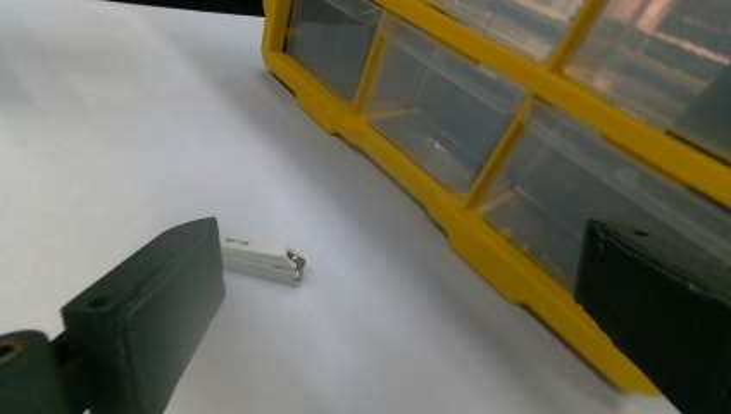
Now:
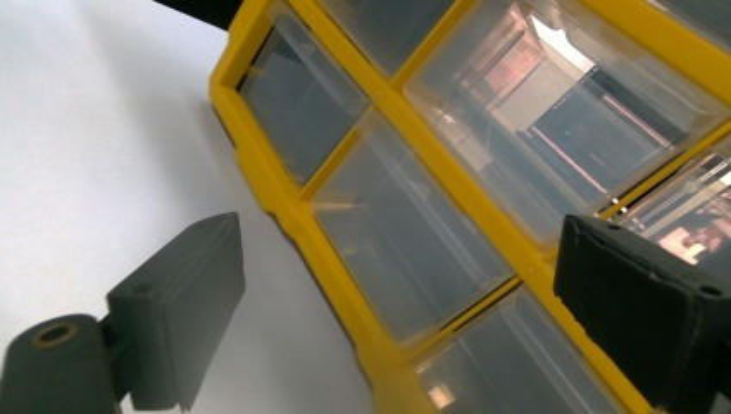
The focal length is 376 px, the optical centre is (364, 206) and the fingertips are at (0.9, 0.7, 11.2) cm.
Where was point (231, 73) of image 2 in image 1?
[276, 38]
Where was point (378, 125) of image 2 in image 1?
[395, 24]
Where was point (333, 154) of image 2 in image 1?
[368, 65]
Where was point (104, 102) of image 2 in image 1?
[194, 86]
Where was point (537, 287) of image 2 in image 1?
[546, 93]
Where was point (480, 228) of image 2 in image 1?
[493, 69]
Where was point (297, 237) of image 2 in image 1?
[360, 143]
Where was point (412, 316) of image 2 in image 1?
[462, 169]
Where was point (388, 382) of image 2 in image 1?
[458, 223]
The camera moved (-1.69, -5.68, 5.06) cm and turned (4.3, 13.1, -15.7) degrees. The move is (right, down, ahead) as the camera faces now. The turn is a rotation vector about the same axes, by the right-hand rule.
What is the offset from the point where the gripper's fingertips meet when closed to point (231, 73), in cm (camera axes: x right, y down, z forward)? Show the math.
Match in image 1: (276, 38)
Lens distortion: small
With the camera's turn undone = (276, 38) rotated by (-4.3, -13.1, 15.7) degrees = (233, 31)
Shift in y = 31 - 73 = -42 px
Pixels from centre = 31 - 206 = -175 px
Depth = (focal length * move down - pixels from centre * move ahead) / shift = (376 * (-5.68) - (-175) * 5.06) / (-42) = (-2135.68 - (-885.5)) / (-42) = -1250.18 / (-42) = 29.8 cm
Right of the camera = (x - centre x) * depth / focal length = (231 - 364) * 29.8 / 376 = -10.5 cm
Down from the camera = (y - centre y) * depth / focal length = (73 - 206) * 29.8 / 376 = -10.5 cm
Offset = (right, down, depth) - fingertips = (-10.5, -10.5, 29.8) - (0.9, 0.7, 11.2) = (-11.4, -11.2, 18.6) cm
Between the fingers? no
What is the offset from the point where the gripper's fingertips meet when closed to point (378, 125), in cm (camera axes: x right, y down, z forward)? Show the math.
Match in image 1: (395, 24)
Lens distortion: small
With the camera's turn undone = (395, 24) rotated by (-4.3, -13.1, 15.7) degrees = (353, 61)
Shift in y = 61 - 125 = -64 px
Pixels from centre = 61 - 206 = -145 px
Depth = (focal length * move down - pixels from centre * move ahead) / shift = (376 * (-5.68) - (-145) * 5.06) / (-64) = (-2135.68 - (-733.7)) / (-64) = -1401.98 / (-64) = 21.9 cm
Right of the camera = (x - centre x) * depth / focal length = (378 - 364) * 21.9 / 376 = 0.8 cm
Down from the camera = (y - centre y) * depth / focal length = (125 - 206) * 21.9 / 376 = -4.7 cm
Offset = (right, down, depth) - fingertips = (0.8, -4.7, 21.9) - (0.9, 0.7, 11.2) = (-0.1, -5.4, 10.7) cm
Between the fingers? no
